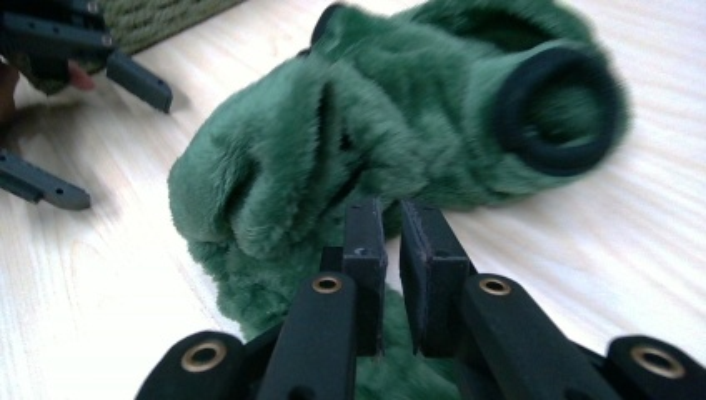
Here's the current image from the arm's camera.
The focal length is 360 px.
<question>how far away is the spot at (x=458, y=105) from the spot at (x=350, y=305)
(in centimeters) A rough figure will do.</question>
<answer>approximately 12 cm</answer>
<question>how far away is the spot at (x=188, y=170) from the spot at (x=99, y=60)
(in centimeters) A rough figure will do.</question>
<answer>approximately 15 cm</answer>
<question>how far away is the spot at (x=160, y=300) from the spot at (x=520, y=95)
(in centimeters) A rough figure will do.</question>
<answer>approximately 17 cm</answer>
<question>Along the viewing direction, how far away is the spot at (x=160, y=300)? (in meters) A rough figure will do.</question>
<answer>approximately 0.17 m</answer>
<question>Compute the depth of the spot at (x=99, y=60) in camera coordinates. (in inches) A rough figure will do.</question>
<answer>approximately 9 in</answer>
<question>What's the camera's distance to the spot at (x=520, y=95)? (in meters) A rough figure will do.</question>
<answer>approximately 0.13 m</answer>
